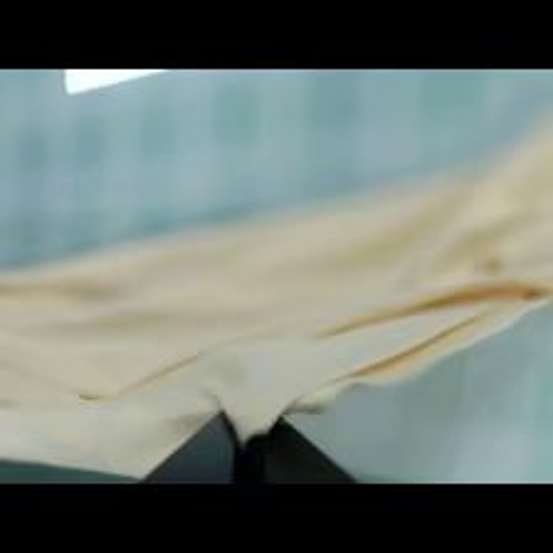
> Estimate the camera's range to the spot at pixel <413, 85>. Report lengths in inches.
Along the camera's viewing axis, the spot at pixel <413, 85> is 13.8 in out.
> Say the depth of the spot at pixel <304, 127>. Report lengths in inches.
From the viewpoint of this photo, the spot at pixel <304, 127> is 15.5 in away.
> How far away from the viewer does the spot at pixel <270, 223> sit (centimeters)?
The spot at pixel <270, 223> appears at a camera distance of 41.1 cm.
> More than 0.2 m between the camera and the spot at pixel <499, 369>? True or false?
true
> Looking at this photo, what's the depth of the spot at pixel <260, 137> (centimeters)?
The camera is separated from the spot at pixel <260, 137> by 41.4 cm.
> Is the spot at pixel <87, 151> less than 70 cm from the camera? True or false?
true
